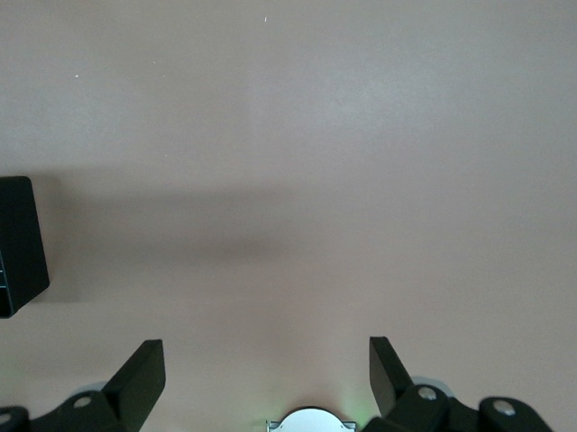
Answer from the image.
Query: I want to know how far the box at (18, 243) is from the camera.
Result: Its depth is about 60.4 cm.
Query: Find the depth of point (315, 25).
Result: Looks like 56.1 cm.
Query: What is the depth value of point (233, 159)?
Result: About 61.9 cm from the camera.
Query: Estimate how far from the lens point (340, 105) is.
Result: About 58.7 cm from the camera.
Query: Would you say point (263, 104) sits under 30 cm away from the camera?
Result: no
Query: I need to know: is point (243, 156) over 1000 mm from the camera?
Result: no
